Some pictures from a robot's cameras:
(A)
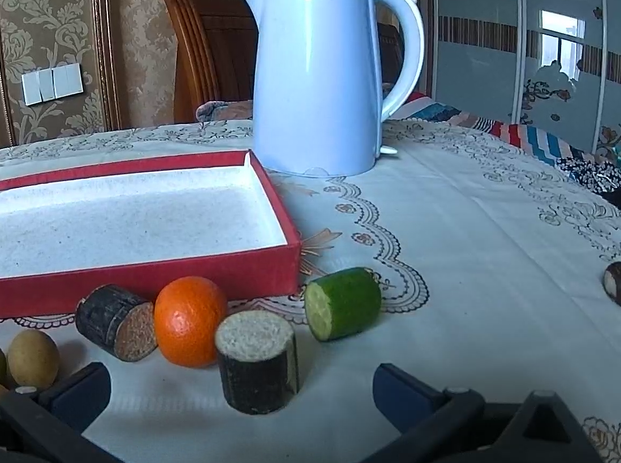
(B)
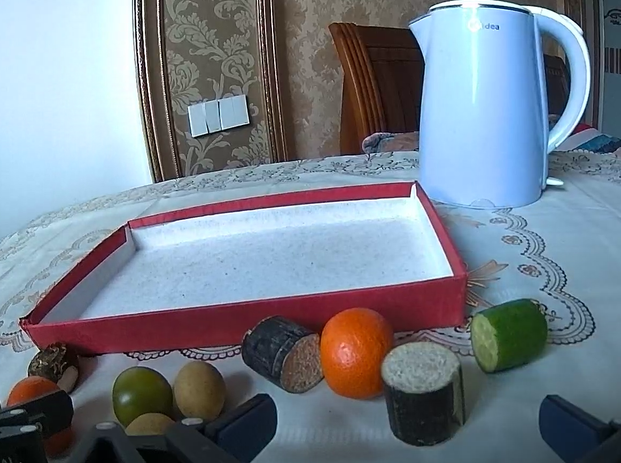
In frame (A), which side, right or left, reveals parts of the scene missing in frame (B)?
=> right
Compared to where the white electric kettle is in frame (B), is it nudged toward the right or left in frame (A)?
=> left
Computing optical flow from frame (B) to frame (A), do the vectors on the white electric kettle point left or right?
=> left
